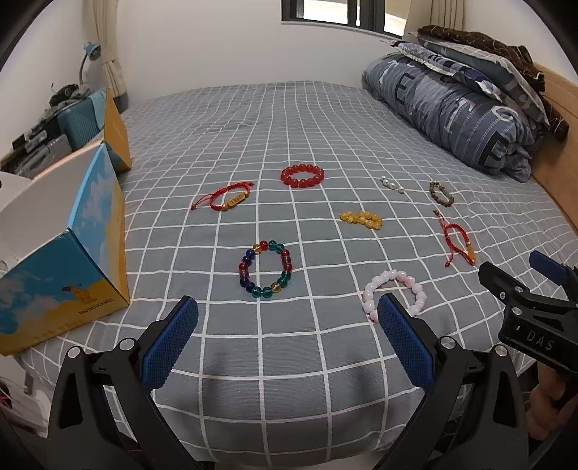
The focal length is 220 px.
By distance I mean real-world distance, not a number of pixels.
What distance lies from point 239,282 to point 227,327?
0.052m

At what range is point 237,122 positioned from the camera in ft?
2.172

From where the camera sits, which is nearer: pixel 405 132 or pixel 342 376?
pixel 342 376

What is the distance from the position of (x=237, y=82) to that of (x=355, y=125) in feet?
2.514

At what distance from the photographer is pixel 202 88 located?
0.959 m

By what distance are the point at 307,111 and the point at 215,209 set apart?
668mm

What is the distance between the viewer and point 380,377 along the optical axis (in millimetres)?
144

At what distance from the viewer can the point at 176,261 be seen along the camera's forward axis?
0.236 meters

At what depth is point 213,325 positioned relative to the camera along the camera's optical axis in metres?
0.181

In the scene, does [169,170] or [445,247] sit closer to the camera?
[445,247]

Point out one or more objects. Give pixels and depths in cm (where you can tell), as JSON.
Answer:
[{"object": "bed", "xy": [289, 109], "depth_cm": 78.0}, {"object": "box", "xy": [65, 253]}]

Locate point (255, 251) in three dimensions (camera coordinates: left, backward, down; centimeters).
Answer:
(3.6, -24.8, 1.5)

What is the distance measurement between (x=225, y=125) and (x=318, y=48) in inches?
30.91

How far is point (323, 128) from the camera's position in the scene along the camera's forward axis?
628mm

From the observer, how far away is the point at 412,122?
28.79 inches

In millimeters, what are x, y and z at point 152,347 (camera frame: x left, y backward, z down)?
(50, -64, 41)

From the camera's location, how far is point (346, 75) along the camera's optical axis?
0.982 m
